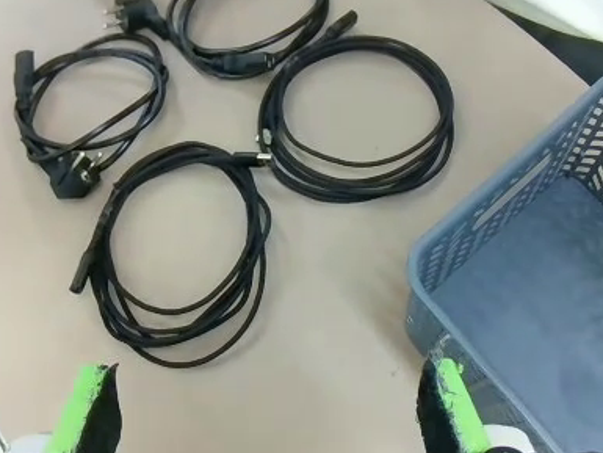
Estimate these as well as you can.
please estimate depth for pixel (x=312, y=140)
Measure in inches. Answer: 19
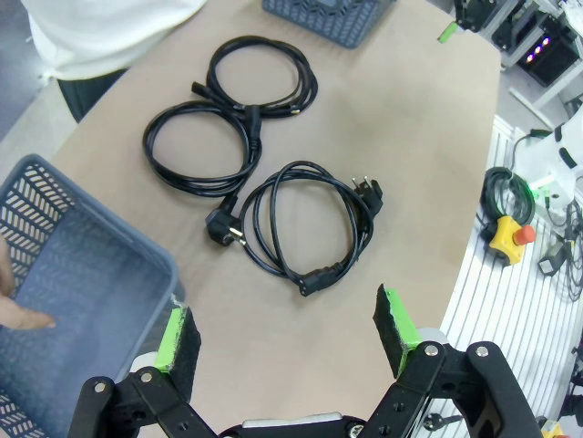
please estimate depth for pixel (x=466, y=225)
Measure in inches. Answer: 18
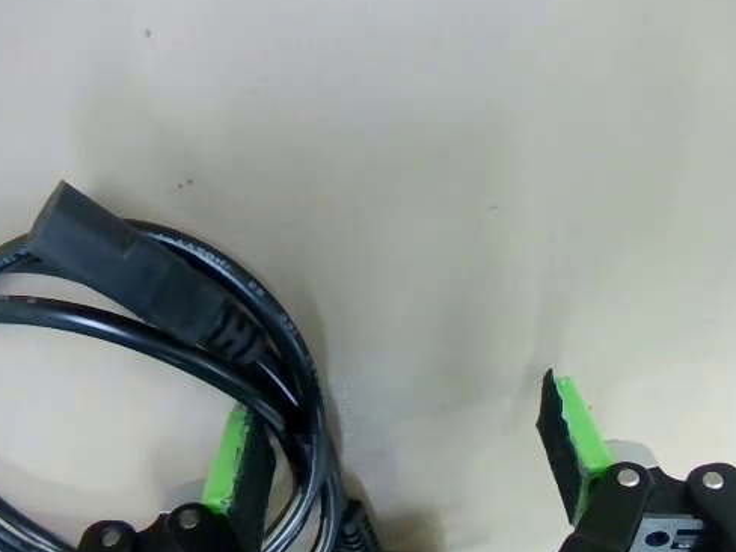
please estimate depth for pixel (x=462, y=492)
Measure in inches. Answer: 7
